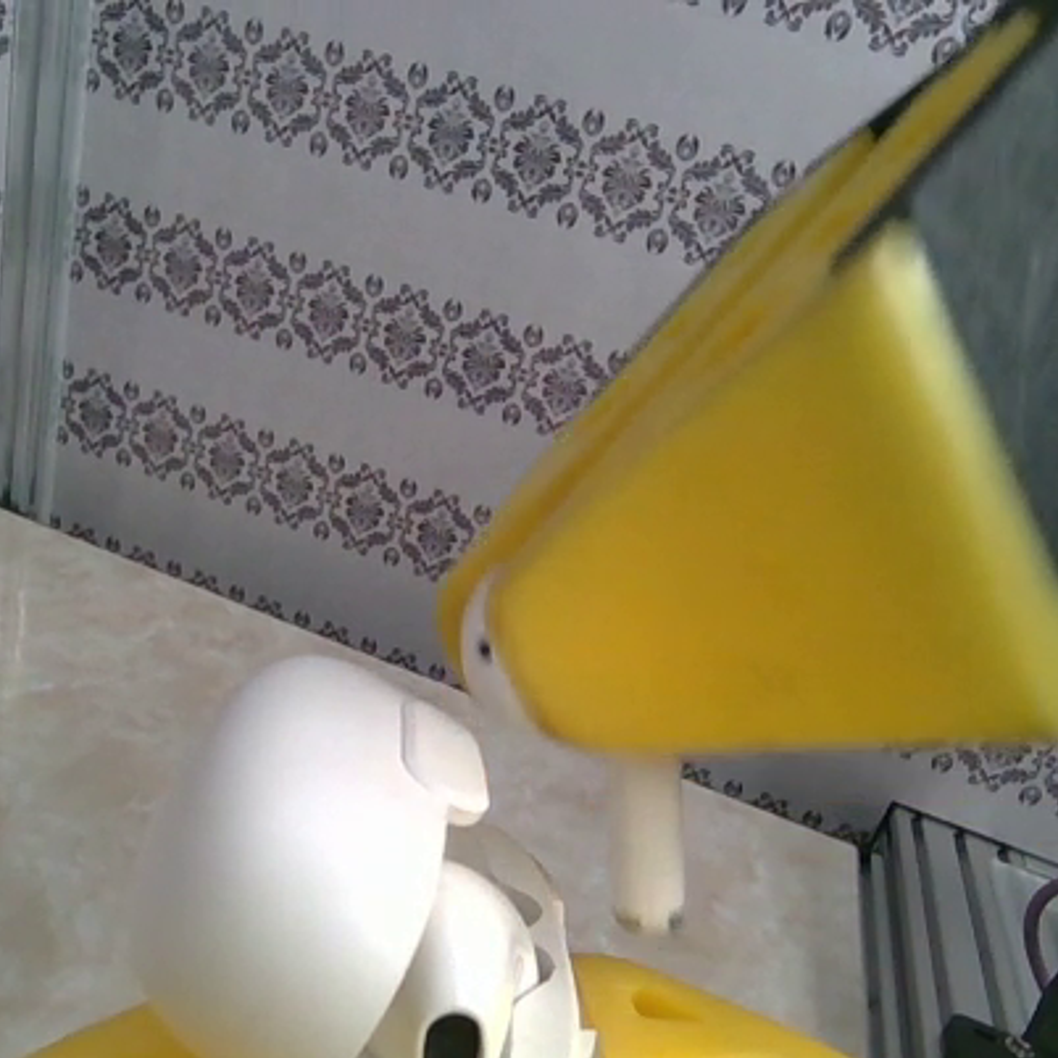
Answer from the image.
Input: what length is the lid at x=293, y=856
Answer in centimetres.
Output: Roughly 2.7 cm.
